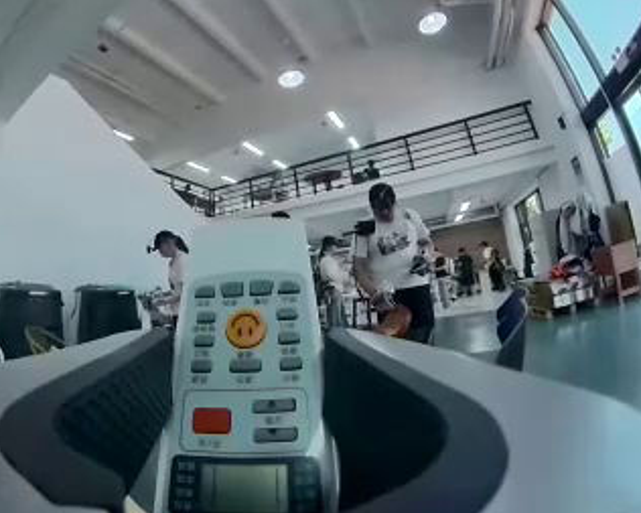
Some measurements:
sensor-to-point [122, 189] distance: 3.3m
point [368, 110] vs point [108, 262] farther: point [368, 110]
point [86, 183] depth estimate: 2.8m
